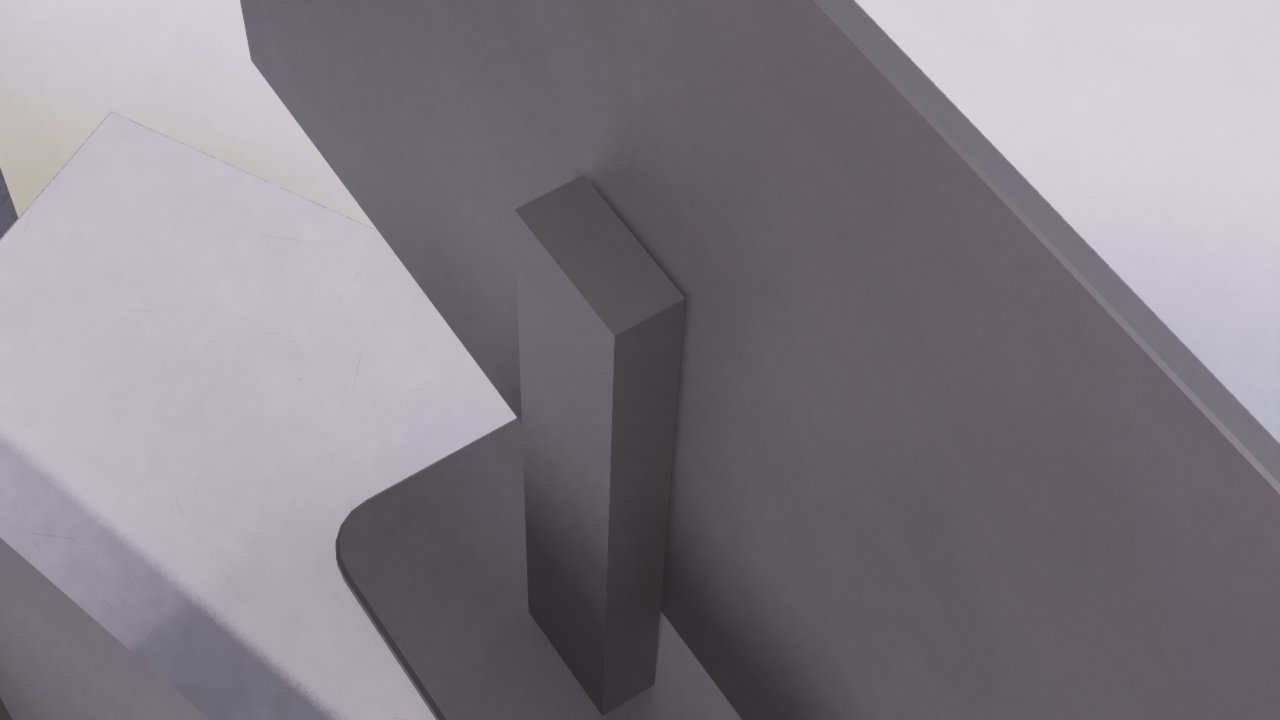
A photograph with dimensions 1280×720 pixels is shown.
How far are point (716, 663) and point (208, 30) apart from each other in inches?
47.95

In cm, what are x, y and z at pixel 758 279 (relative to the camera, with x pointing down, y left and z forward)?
(-2.2, -3.2, 58.2)

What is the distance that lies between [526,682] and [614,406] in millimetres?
233

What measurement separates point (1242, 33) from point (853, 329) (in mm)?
1453

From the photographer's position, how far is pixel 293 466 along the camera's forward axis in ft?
3.02

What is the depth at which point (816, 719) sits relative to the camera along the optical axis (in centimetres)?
71.2

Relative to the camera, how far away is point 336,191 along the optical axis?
1.76 meters

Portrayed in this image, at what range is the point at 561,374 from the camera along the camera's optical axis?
684mm

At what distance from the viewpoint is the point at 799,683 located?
27.94 inches

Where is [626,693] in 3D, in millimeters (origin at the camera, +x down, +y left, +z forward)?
(132, 5, 846)

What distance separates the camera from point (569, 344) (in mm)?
663

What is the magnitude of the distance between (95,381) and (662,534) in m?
0.32

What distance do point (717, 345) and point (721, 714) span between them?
0.864ft

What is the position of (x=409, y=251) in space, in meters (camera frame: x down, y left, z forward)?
(-0.044, 0.094, 0.874)

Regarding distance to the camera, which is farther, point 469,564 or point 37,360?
point 37,360

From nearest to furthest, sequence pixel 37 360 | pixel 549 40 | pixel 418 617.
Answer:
1. pixel 549 40
2. pixel 418 617
3. pixel 37 360

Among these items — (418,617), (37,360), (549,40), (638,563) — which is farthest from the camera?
(37,360)

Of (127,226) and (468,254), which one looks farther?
(127,226)

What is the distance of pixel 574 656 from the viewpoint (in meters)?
0.84

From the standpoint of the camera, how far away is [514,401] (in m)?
0.84

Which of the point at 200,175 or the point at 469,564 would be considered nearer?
the point at 469,564

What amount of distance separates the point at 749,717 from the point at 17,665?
0.26 m

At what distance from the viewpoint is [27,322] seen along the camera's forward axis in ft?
3.14
